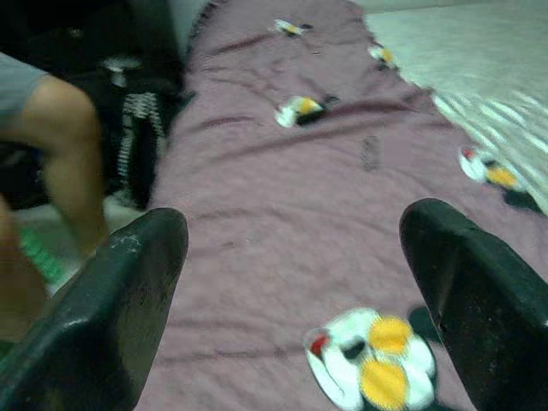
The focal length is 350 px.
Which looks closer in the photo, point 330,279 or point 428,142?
point 330,279

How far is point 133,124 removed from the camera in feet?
3.218

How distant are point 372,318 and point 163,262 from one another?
0.269 metres

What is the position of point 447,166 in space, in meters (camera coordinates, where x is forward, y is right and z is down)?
(0.480, 0.237, -0.053)

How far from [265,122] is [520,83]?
0.543 m

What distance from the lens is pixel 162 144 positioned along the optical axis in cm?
101.5

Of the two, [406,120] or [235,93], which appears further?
[235,93]

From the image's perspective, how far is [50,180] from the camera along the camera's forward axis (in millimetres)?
783

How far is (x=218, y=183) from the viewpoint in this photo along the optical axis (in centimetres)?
49.6

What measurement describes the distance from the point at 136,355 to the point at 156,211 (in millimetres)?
38

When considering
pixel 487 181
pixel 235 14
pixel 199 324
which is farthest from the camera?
pixel 235 14

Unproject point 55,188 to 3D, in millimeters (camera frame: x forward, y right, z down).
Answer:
(795, -505, -37)

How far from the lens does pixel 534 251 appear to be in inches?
14.05

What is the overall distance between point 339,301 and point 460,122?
46.2cm

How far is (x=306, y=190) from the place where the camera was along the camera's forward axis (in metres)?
0.462

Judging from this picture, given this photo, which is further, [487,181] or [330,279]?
[487,181]

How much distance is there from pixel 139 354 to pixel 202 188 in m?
0.433

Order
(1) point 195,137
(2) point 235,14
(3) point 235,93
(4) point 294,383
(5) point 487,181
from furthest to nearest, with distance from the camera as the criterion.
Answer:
(2) point 235,14
(3) point 235,93
(1) point 195,137
(5) point 487,181
(4) point 294,383

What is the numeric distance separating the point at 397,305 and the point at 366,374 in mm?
72

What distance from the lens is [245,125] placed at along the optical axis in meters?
0.627

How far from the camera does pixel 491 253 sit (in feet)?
0.221

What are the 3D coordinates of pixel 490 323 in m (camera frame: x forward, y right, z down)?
(0.064, 0.039, 0.022)

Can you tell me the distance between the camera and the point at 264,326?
317 mm
